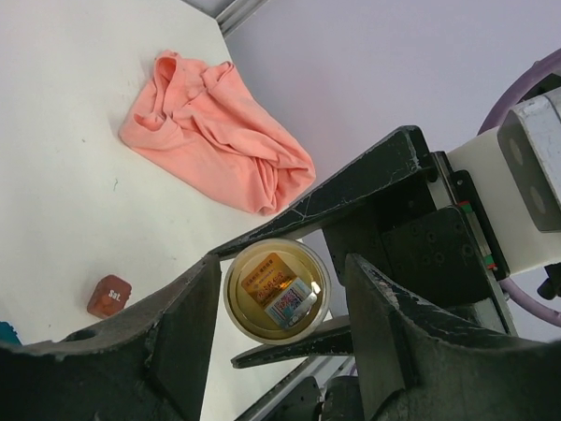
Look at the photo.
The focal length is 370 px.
depth of the spot at pixel (1, 200)
Round it.
Answer: 13 in
From this vantage point, how far off is the spot at pixel (361, 234)? Round it.
Answer: 8 in
distance camera the spot at pixel (217, 355)
Round it.
Answer: 17 in
From this vantage point, how far off is the spot at pixel (412, 94)? Round it.
Answer: 25 in
